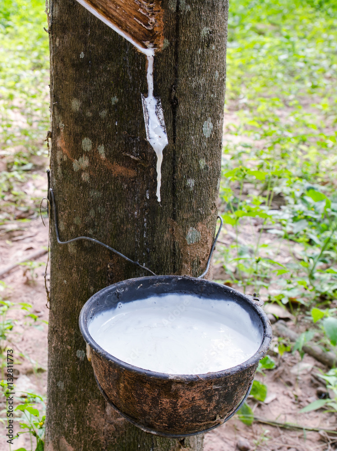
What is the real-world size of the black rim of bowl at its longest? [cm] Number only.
15.0
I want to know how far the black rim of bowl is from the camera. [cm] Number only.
39.9
